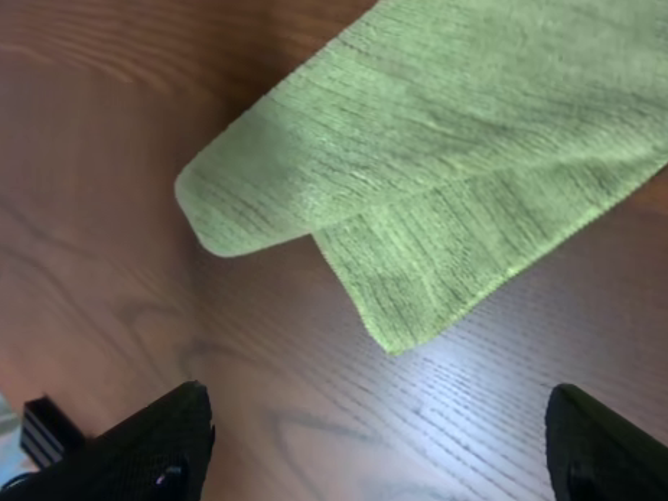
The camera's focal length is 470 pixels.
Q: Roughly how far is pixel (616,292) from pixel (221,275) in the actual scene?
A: About 285 millimeters.
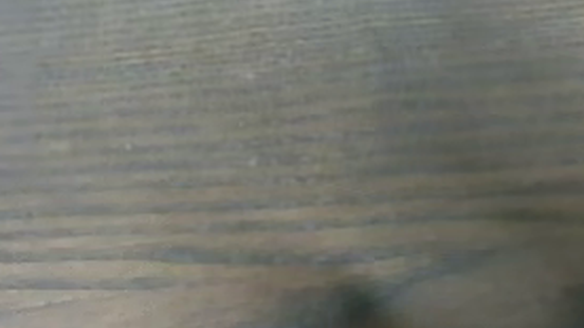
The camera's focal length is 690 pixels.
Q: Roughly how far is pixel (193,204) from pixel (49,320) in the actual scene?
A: About 48 millimeters.
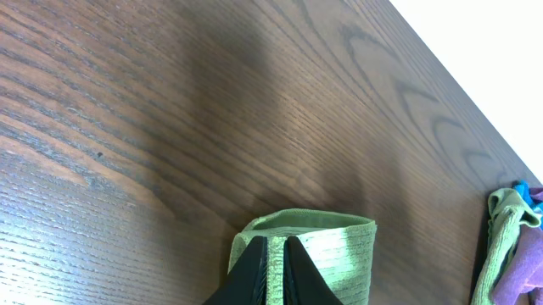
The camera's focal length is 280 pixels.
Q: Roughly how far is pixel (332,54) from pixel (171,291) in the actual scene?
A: About 271 millimeters.
